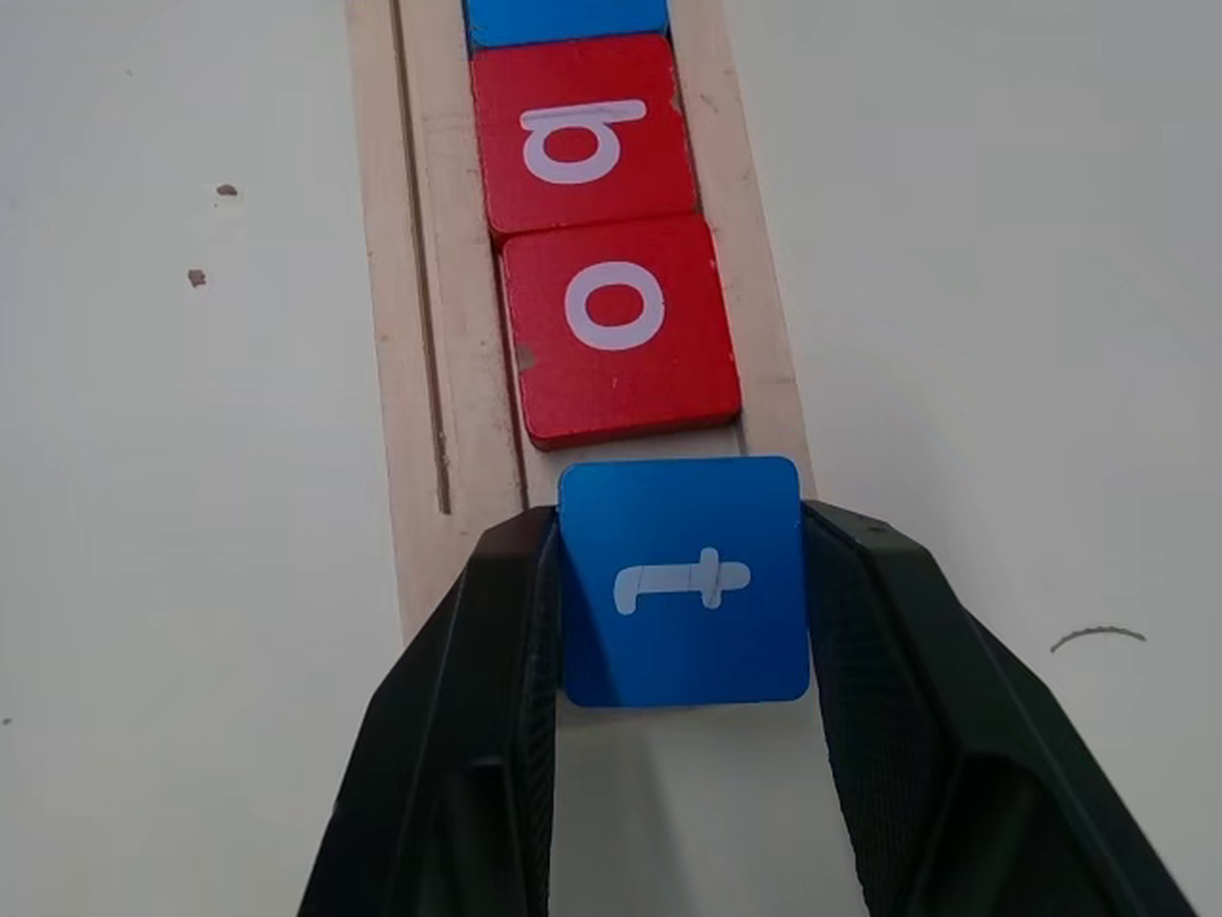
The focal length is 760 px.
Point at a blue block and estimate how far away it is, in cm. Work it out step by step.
Position in the image: (684, 572)
Edges: (678, 460), (687, 704)
Span in pixels = √((687 - 678)² + (704 - 460)²) = 244 px
Actual span ≈ 3.0 cm
Depth = focal length × actual span / span in pixels = 760 × 3.0 / 244 = 9.3 cm
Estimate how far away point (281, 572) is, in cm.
11.5
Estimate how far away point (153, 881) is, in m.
0.108
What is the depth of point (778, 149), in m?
0.126
